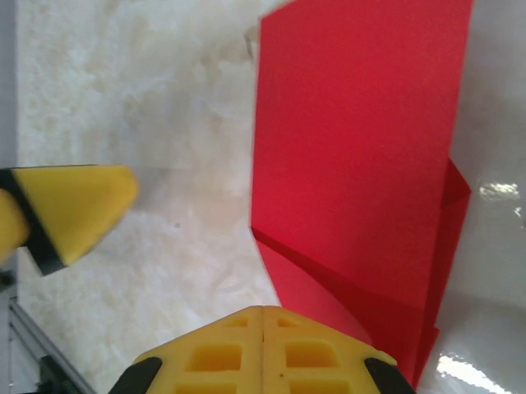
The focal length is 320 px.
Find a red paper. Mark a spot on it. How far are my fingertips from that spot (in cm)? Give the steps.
Where the fingertips would meet: at (265, 322), depth ~ 9.3 cm
Red paper: at (358, 84), depth ~ 10.4 cm
Forward = object depth - fingertip depth = 10.4 - 9.3 = 1.1 cm
Right of the fingertips ~ 3.0 cm
Down from the fingertips ~ -7.3 cm
Straight-line distance = sqrt(forward**2 + right**2 + down**2) = sqrt(1.1**2 + 3.0**2 + (-7.3)**2) = 8.0 cm
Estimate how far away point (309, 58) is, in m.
0.119
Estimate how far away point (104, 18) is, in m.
0.272
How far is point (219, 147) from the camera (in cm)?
17.8
